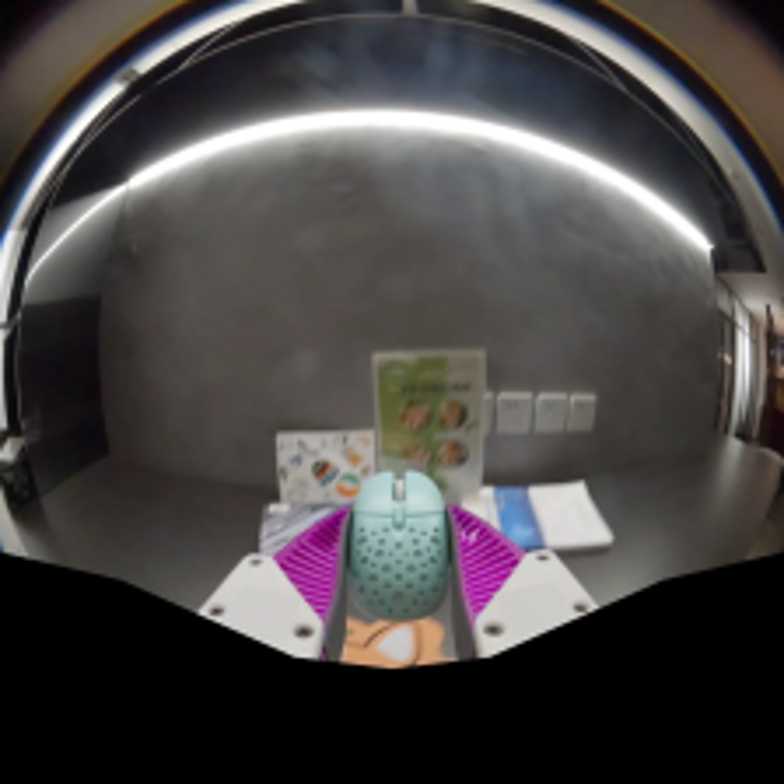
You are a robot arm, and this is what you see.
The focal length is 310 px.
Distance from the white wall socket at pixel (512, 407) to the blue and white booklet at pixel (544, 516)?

10.1 inches

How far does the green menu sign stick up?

12.3 inches

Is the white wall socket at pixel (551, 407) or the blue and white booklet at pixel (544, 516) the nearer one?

the blue and white booklet

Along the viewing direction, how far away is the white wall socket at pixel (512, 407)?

26.0 inches

